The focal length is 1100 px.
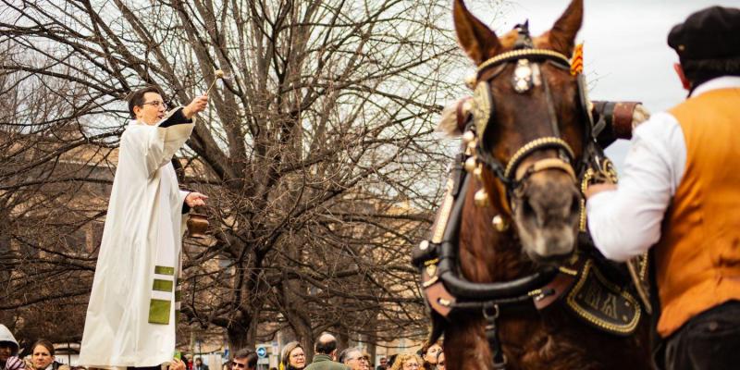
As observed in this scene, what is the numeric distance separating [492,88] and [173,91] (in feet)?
34.1

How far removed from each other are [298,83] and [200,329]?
5242mm

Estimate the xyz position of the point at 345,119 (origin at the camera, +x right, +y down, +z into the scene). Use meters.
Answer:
(-0.35, -0.94, 15.88)

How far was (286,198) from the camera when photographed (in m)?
14.9

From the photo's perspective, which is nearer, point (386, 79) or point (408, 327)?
point (386, 79)

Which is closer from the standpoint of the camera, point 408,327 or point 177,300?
point 177,300

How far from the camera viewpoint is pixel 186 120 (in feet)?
24.8

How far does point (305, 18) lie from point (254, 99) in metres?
1.82

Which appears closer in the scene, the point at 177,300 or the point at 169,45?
the point at 177,300

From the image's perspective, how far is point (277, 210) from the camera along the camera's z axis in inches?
566

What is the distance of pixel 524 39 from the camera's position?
4727 millimetres

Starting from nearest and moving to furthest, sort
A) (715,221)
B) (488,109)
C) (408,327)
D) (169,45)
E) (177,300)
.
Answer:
(715,221)
(488,109)
(177,300)
(169,45)
(408,327)

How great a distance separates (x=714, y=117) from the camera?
3.68 m

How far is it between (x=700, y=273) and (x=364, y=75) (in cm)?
1229

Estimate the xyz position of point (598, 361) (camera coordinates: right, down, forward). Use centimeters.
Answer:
(100, 77, 478)

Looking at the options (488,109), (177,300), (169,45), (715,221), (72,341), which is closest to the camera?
(715,221)

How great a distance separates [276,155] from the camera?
46.6ft

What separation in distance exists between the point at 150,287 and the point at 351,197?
8898 mm

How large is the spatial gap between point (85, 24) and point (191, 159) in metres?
2.33

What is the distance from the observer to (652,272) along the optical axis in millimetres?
4270

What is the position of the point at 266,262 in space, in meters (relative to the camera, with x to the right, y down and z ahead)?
(-1.52, 1.14, 16.19)

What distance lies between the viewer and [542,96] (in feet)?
14.5

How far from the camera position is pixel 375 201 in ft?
54.9
